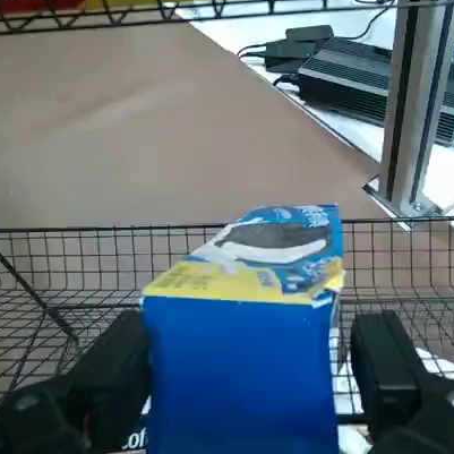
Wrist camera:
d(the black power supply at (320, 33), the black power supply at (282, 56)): 4 inches
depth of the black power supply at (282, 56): 30 inches
